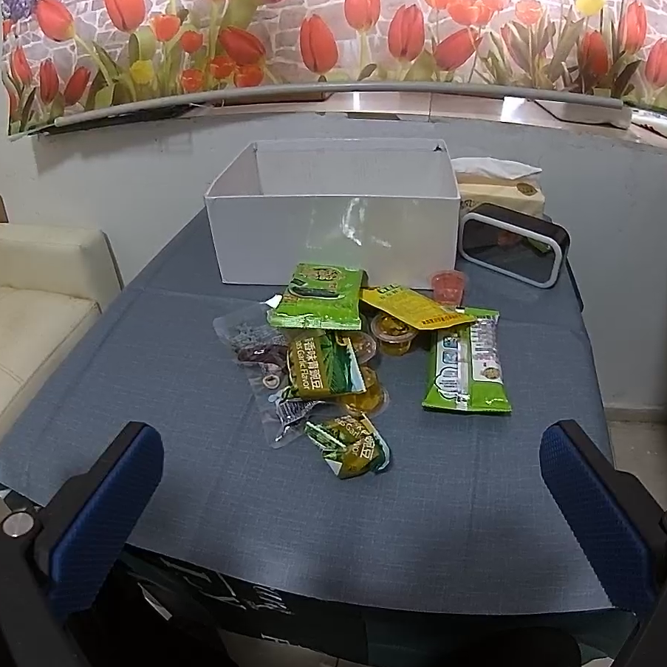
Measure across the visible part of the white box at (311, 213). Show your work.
Real span ≈ 28.2 cm
Endpoints: (207, 213), (459, 213)
Span in the image = 459 − 207 = 252 px
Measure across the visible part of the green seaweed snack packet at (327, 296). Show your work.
Real span ≈ 7.3 cm
Endpoints: (282, 295), (359, 298)
Span in the image = √((359 − 282)² + (298 − 295)²) = 77 px
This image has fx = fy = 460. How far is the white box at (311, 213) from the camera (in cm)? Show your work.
Distance = focal length × real span ÷ span in the image = 460 × 28.2 ÷ 252 = 51.5 cm
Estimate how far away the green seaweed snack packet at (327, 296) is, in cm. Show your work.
Distance = focal length × real span ÷ span in the image = 460 × 7.3 ÷ 77 = 43.6 cm
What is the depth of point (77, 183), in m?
0.931
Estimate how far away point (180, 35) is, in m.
0.663
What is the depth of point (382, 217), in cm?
48.5
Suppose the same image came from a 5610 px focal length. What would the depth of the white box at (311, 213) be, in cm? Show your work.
Distance = focal length × real span ÷ span in the image = 5610 × 28.2 ÷ 252 = 627.8 cm
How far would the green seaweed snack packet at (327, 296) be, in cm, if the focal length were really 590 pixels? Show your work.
Distance = focal length × real span ÷ span in the image = 590 × 7.3 ÷ 77 = 55.9 cm
